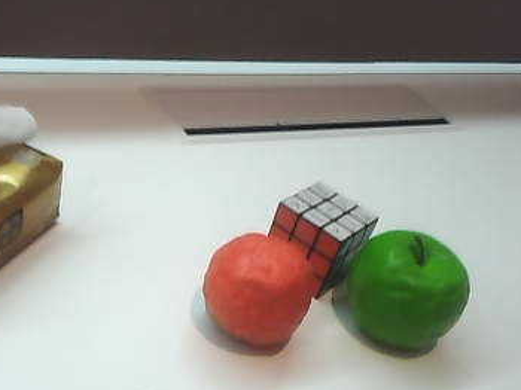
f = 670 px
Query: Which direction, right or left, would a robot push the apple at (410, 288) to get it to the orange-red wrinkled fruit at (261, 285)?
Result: left
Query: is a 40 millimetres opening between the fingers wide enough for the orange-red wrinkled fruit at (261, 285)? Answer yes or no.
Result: No
